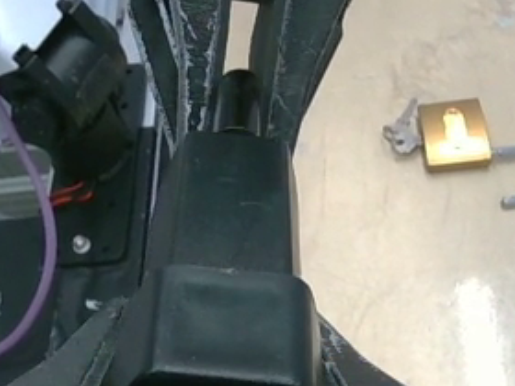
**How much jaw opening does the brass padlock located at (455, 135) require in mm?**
46

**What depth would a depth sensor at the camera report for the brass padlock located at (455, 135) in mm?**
526

